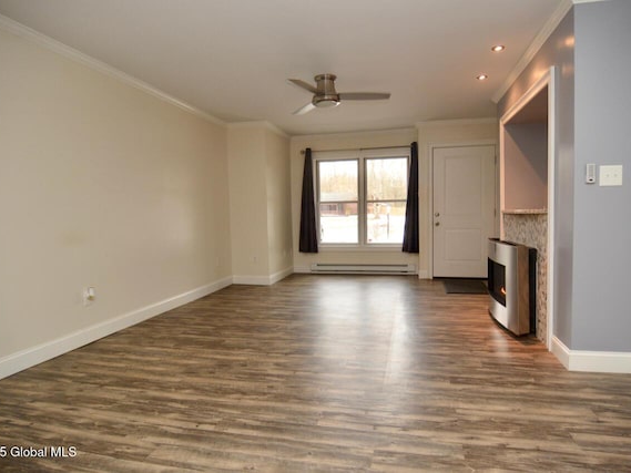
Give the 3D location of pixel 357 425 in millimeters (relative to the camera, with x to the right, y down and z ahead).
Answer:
(214, 961, 1910)

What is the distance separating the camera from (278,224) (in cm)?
636

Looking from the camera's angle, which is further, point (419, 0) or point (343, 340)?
point (343, 340)

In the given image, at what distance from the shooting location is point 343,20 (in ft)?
8.98

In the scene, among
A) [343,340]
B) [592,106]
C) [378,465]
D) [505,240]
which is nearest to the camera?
[378,465]

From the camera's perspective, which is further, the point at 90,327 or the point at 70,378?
the point at 90,327

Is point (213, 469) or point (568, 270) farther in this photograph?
point (568, 270)

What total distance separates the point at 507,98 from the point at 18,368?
16.7 ft

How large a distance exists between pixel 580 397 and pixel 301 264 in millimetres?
5226

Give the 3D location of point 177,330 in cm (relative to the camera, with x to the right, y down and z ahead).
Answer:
(-131, 90, 361)

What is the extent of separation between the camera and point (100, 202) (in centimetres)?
343

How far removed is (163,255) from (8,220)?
5.65 ft

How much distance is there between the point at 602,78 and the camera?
7.77ft

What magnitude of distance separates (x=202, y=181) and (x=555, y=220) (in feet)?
13.5

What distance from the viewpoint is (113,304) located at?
3592mm

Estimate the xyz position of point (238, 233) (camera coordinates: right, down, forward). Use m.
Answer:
(-1.20, -0.05, 5.91)

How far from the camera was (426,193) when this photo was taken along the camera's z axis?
19.9 ft

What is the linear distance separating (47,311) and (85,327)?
40cm

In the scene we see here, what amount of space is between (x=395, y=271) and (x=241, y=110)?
3652mm

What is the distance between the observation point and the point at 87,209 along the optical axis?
10.8ft

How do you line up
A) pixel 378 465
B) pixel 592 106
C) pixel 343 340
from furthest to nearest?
pixel 343 340, pixel 592 106, pixel 378 465

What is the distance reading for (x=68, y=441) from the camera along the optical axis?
186cm

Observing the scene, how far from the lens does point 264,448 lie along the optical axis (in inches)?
68.9
